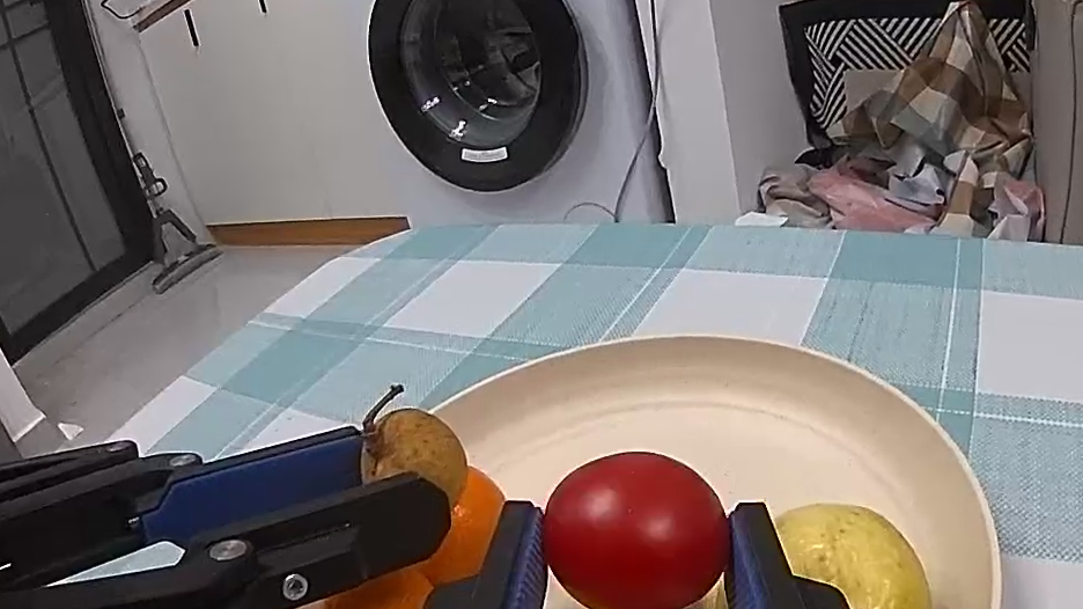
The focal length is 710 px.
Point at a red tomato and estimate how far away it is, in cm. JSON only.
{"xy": [635, 535], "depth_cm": 11.5}
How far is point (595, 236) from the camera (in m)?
0.456
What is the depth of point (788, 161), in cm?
155.0
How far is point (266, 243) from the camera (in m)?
2.143
